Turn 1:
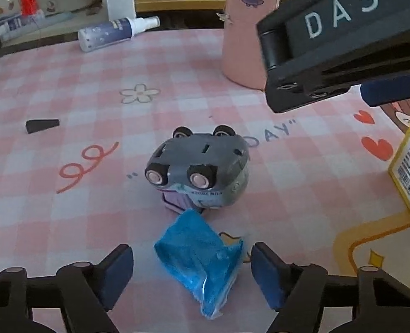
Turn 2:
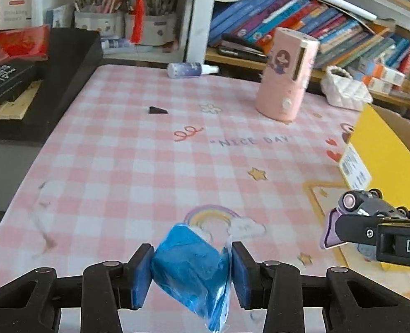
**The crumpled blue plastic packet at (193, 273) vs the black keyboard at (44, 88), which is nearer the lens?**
The crumpled blue plastic packet.

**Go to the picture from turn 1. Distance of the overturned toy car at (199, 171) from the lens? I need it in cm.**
16.5 centimetres.

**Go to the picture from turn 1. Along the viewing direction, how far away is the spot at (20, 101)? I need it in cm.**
29.4 centimetres.

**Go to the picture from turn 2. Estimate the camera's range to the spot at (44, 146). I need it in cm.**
38.7 centimetres.

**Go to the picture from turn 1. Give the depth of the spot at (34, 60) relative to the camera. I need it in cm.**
37.1 centimetres.

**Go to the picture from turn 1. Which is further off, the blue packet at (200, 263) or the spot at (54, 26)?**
The spot at (54, 26).

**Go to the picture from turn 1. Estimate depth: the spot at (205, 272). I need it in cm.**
14.9 centimetres.

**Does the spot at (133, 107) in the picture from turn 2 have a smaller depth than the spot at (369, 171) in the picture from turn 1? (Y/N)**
N.

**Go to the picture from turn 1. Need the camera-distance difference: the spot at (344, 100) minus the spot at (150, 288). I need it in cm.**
14.9 centimetres.

